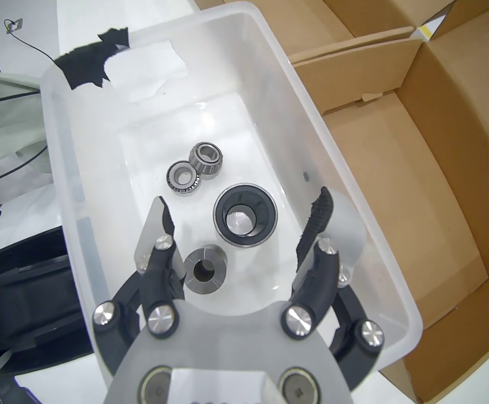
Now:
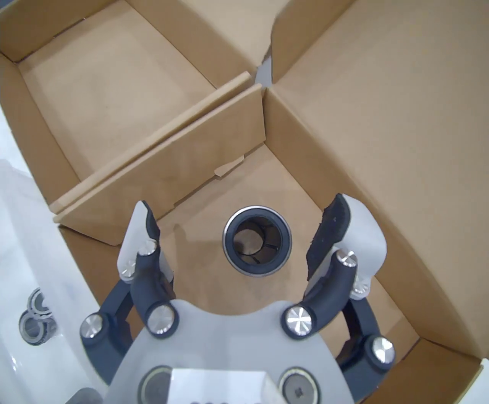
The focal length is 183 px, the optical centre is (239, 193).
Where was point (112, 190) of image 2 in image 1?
[311, 71]
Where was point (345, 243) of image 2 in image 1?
moved
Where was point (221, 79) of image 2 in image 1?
[373, 33]
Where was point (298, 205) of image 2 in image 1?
[415, 144]
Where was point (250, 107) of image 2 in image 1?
[409, 51]
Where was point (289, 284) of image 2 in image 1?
[400, 201]
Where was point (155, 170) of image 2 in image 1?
[339, 70]
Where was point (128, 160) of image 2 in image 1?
[331, 52]
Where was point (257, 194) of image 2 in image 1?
[385, 126]
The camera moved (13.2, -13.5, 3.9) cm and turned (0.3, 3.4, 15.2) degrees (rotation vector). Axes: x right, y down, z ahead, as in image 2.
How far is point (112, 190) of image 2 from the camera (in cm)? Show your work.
In image 1: (311, 71)
Lens distortion: small
With the camera's turn undone = (311, 71) rotated by (-0.3, -3.4, -15.2) degrees = (265, 61)
Disparity in x = 265 - 112 = 153 px
Pixels from centre = 265 - 239 = 26 px
Depth = (focal length * move right - pixels from centre * move ahead) / disparity = (183 * 13.2 - 26 * 3.9) / 153 = (2415.6 - 101.4) / 153 = 2314.2 / 153 = 15.1 cm
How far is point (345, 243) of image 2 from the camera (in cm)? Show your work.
In image 1: it moved, so can't triangulate
Estimated depth: about 7.7 cm
